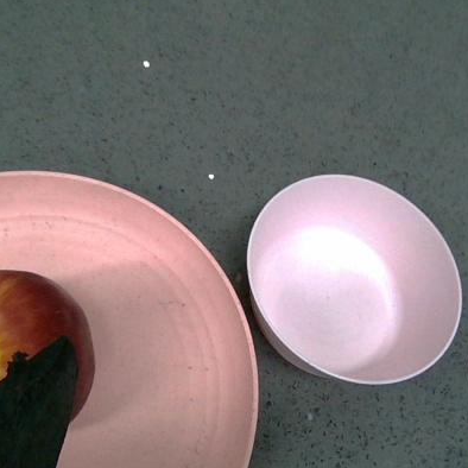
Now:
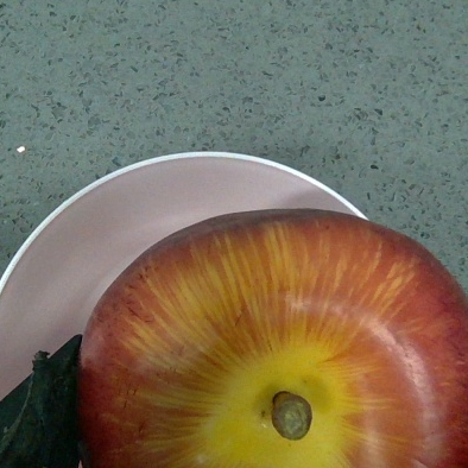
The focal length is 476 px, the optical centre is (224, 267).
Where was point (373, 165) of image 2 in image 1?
hidden
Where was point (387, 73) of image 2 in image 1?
[413, 154]
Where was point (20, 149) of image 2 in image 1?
[211, 175]
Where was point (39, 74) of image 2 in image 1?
[218, 137]
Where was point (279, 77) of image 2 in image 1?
[352, 151]
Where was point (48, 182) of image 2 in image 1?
[228, 195]
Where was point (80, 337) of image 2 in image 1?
on the gripper
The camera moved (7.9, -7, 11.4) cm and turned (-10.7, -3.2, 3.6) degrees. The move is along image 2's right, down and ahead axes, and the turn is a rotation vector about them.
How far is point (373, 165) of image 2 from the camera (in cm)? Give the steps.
Same point in image 1: hidden, so can't triangulate
Depth ~ 19.0 cm
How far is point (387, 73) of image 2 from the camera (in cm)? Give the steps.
Same point in image 1: (413, 154)
Lens distortion: small
Corrected for the turn = (413, 154) rotated by (10.7, 3.2, -3.6) degrees = (448, 36)
Parallax in x = 448 - 387 = 61 px
Pixels from centre = 448 - 224 = 224 px
Depth = (focal length * move right - pixels from centre * move ahead) / parallax = (476 * 7.9 - 224 * 11.4) / 61 = (3760.4 - 2553.6) / 61 = 1206.8 / 61 = 19.8 cm
